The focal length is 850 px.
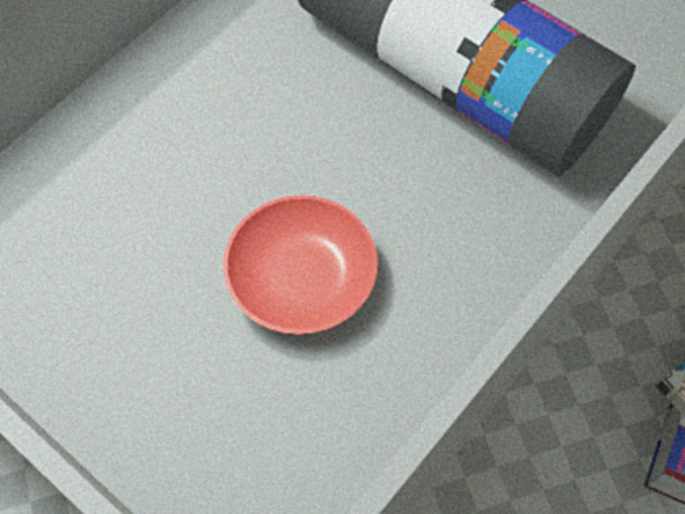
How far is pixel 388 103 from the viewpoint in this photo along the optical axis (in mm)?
648

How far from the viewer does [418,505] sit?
51.6 cm

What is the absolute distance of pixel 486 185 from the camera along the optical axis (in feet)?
2.021

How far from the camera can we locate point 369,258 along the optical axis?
0.568m

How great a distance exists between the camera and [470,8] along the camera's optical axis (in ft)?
1.889

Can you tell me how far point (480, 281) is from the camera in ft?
1.907

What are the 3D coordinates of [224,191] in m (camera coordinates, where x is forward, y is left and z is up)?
(0.613, 0.085, 0.047)

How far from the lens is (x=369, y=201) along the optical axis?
2.000ft

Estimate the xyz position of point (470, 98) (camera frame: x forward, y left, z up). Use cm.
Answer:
(58.7, -8.7, 10.7)

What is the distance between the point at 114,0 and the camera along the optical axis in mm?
632

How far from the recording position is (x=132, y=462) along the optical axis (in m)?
0.524
